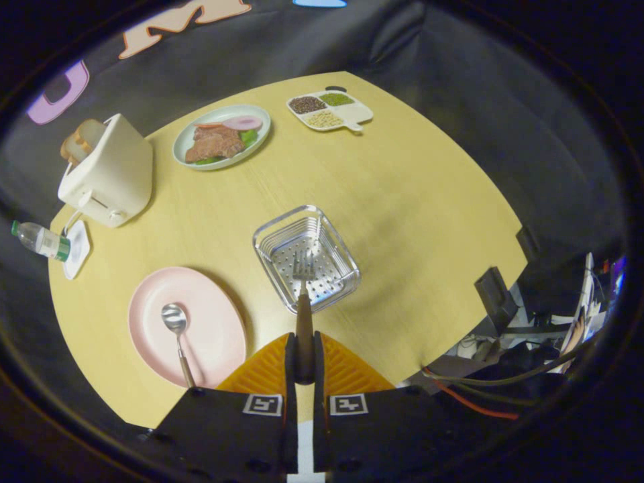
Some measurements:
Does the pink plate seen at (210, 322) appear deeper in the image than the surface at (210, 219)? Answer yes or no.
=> no
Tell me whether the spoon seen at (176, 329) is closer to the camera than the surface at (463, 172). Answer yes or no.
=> yes
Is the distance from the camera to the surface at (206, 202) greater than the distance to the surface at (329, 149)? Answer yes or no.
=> no
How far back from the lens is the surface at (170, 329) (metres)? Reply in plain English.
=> From where the picture was taken, the surface at (170, 329) is about 0.236 metres away.
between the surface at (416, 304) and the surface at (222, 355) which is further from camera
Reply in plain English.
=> From the camera's viewpoint, the farther of the surface at (416, 304) and the surface at (222, 355) is the surface at (416, 304).
